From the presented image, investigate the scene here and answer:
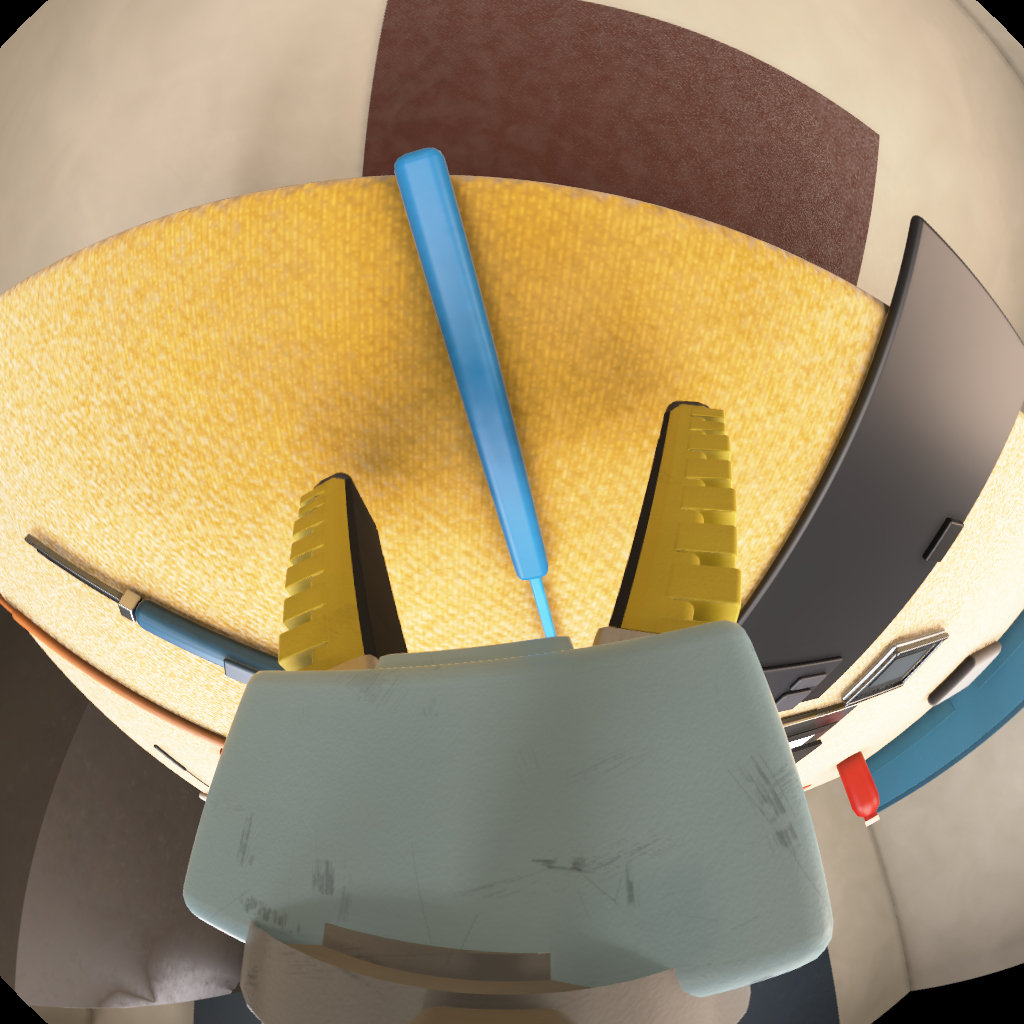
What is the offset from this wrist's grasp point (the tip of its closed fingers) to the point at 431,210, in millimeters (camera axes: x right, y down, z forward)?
(-23, -76, -40)

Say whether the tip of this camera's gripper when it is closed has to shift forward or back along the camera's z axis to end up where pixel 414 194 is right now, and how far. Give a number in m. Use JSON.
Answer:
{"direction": "back", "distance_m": 0.043}

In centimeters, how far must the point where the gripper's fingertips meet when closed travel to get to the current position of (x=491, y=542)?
6.0

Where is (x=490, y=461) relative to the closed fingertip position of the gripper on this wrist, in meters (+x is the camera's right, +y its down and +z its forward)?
(-0.006, -0.005, 0.013)

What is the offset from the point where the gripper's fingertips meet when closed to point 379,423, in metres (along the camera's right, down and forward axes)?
(-0.050, -0.021, 0.014)

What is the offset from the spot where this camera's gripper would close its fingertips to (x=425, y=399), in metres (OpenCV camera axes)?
(-0.031, -0.028, 0.010)

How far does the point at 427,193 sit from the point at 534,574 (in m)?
0.157

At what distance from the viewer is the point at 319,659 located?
0.236ft

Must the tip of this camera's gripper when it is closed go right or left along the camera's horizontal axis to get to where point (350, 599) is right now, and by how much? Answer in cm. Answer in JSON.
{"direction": "left", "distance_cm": 3.4}

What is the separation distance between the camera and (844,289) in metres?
0.120

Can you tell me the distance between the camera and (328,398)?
0.480 feet

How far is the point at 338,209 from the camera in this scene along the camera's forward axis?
105mm

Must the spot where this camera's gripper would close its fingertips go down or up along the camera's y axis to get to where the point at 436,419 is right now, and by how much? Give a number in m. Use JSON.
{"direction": "up", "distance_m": 0.022}

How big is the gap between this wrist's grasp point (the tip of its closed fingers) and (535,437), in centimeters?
2.8

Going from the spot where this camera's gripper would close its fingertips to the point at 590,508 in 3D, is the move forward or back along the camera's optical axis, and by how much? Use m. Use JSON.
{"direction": "forward", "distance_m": 0.043}

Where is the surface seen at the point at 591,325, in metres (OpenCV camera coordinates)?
(0.028, -0.066, 0.135)

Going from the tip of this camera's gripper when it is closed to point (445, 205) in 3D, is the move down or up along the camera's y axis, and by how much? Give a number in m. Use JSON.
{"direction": "up", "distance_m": 0.078}

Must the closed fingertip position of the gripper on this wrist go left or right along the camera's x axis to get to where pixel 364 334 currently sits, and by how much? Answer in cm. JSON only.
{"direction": "left", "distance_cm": 5.1}
